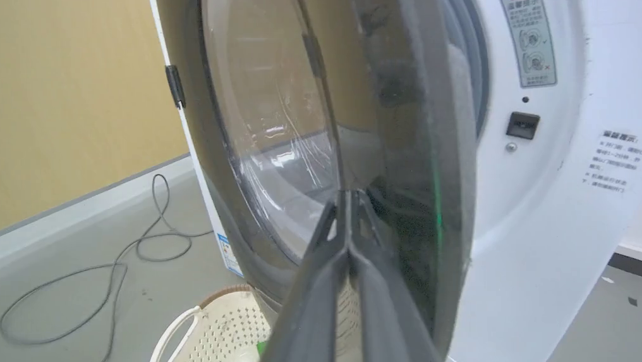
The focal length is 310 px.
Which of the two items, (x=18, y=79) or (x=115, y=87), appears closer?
(x=18, y=79)

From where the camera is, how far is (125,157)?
3.464 ft

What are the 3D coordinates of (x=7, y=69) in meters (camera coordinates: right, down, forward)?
(-0.758, -0.269, 0.754)

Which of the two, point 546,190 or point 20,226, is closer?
point 546,190

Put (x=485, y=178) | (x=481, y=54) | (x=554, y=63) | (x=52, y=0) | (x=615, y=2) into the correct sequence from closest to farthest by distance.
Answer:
(x=615, y=2), (x=554, y=63), (x=481, y=54), (x=485, y=178), (x=52, y=0)

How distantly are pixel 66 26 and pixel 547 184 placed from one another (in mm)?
1102

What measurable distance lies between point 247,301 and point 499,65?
517mm

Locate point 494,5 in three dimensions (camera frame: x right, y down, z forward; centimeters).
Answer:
(14.0, -14.2, 23.7)

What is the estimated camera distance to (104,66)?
36.17 inches

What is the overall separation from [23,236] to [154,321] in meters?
0.552

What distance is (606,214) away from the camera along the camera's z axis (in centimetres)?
23.7

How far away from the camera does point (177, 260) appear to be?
0.841 m

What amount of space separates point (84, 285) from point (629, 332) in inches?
48.77

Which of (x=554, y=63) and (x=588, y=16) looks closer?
(x=588, y=16)

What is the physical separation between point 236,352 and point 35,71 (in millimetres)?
853

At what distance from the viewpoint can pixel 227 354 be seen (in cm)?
57.0

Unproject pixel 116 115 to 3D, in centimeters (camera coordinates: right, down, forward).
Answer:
(-63.3, -20.3, 98.9)

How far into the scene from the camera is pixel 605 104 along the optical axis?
20.7cm

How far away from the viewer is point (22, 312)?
2.339ft

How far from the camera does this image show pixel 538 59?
0.235 m

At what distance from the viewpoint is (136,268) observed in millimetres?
827

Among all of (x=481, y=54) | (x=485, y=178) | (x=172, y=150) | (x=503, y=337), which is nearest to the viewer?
(x=481, y=54)

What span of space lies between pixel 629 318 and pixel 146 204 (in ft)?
4.472
